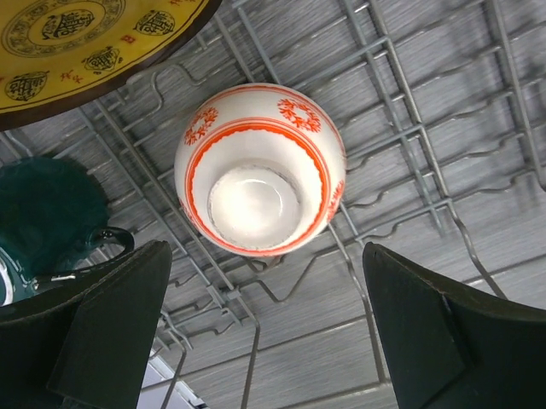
The photo shows the rack @ (223,293), relative to the cup, on the right.
The photo shows the yellow-and-dark plate @ (69,51), relative to the rack @ (223,293), on the left.
If the small white-and-red bowl @ (260,161) were picked up and set down at the cup, it would have traveled across the image to the left.
the depth move for the yellow-and-dark plate @ (69,51) to reach the rack @ (223,293), relative to the camera, is farther
Looking at the image, the yellow-and-dark plate @ (69,51) is positioned relative to the rack @ (223,293) in this vertical direction: up.
